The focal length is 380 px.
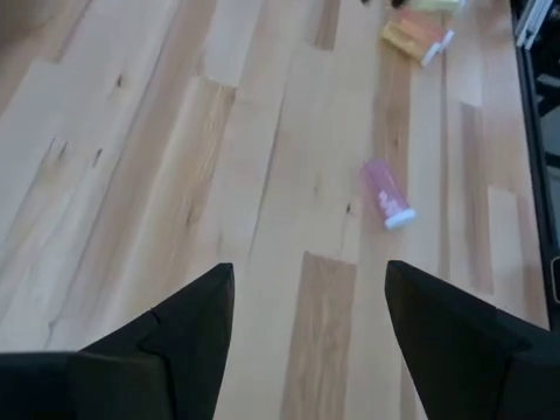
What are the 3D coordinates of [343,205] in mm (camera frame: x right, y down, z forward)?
(56, -4, 337)

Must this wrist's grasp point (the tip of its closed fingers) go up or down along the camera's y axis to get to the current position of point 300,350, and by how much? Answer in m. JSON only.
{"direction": "down", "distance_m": 0.085}

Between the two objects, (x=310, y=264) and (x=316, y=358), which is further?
(x=310, y=264)

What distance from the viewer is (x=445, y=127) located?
0.399 meters

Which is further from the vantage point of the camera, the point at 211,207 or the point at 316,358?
the point at 211,207

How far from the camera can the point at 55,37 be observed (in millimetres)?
337

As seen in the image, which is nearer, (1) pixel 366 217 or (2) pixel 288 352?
(2) pixel 288 352

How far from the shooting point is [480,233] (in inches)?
14.09

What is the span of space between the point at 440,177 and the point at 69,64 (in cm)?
35.9

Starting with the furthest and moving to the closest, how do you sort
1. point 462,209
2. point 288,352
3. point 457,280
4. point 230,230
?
point 462,209 → point 457,280 → point 230,230 → point 288,352

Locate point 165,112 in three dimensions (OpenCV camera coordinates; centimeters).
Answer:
(-10.2, -8.6, 33.3)

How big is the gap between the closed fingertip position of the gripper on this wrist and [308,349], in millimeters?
194

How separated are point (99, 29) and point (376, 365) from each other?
38.2 centimetres

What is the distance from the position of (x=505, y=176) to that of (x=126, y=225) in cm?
36.9

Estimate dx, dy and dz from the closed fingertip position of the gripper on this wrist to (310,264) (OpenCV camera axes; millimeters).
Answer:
(16, 24, 200)

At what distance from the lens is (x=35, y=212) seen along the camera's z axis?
277 millimetres

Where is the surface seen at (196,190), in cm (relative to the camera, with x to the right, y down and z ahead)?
(-6.9, -1.6, 31.2)

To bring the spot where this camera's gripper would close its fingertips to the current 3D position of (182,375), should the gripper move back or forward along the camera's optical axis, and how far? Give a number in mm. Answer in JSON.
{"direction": "back", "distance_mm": 45}

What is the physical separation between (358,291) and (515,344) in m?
0.254

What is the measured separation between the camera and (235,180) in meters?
0.323

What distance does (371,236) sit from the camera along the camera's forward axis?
33.1 centimetres

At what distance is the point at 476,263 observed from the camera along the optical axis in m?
0.345

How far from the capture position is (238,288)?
0.289 meters

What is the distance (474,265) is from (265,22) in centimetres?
31.9

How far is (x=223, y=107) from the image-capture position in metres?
0.349

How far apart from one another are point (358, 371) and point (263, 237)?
127 millimetres

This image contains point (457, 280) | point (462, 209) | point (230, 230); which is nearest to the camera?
point (230, 230)
